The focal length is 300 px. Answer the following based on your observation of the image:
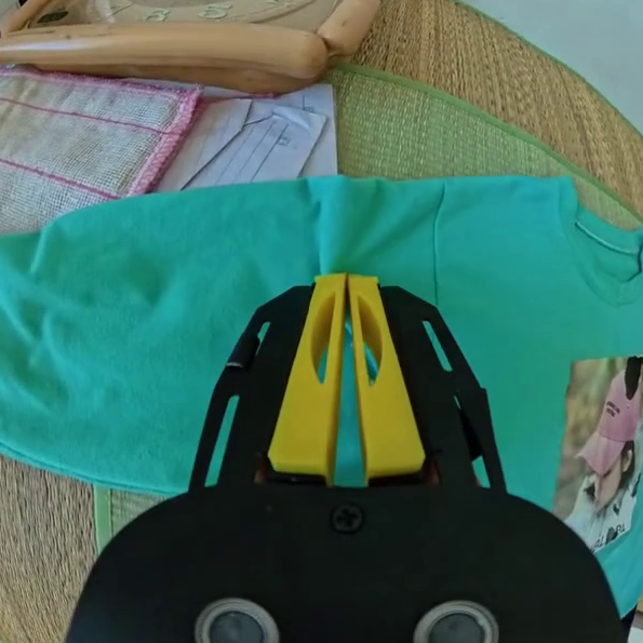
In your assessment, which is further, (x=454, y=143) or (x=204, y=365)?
(x=454, y=143)

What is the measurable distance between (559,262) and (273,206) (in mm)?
316

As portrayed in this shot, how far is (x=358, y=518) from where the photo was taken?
5.2cm

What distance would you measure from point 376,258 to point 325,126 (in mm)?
134

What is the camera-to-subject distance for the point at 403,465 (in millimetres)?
64

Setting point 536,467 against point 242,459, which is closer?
point 242,459

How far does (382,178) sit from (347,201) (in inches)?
2.31

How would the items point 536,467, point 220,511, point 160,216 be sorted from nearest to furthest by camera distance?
1. point 220,511
2. point 160,216
3. point 536,467

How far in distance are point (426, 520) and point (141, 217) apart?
0.799ft

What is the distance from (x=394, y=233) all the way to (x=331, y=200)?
61 mm

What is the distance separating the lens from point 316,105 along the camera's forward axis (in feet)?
0.797

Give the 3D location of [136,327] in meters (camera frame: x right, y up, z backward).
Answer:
(-0.135, -0.007, -0.200)

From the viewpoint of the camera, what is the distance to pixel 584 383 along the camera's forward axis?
0.889 feet

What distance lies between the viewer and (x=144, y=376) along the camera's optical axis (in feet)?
0.660

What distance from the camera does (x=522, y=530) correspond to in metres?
0.044

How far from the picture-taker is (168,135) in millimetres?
207

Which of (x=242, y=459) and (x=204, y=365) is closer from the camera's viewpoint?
(x=242, y=459)

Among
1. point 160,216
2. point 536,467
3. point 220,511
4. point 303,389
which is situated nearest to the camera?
point 220,511

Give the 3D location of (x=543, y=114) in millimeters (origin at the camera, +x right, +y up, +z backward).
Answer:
(332, 308, -310)

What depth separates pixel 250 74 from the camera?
20.3 cm

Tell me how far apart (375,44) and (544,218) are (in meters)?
0.297

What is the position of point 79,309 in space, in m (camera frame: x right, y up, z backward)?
(-0.183, 0.004, -0.189)

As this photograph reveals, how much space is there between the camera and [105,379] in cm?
19.4
